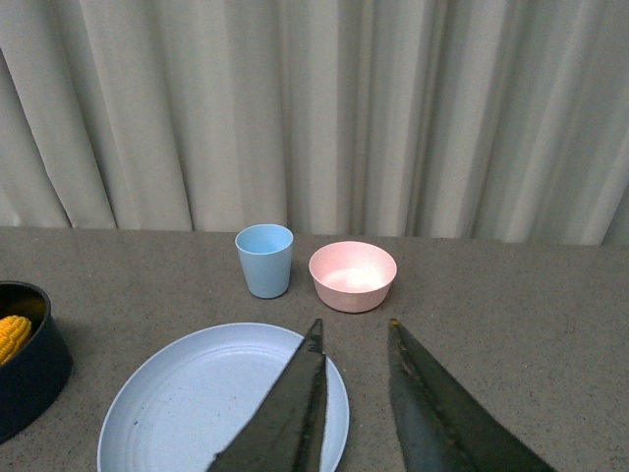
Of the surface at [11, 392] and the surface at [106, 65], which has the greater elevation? the surface at [106, 65]
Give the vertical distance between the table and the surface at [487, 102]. 23.1 cm
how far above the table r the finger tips 28.3 cm
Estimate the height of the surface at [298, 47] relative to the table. 30.4 cm
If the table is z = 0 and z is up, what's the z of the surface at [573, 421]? 0.0 cm
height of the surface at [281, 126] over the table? 19.0 cm
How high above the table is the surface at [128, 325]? 0.0 cm
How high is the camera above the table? 35.4 cm
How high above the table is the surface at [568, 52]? 29.9 cm
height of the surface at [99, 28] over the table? 33.4 cm
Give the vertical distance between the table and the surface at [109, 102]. 23.6 cm
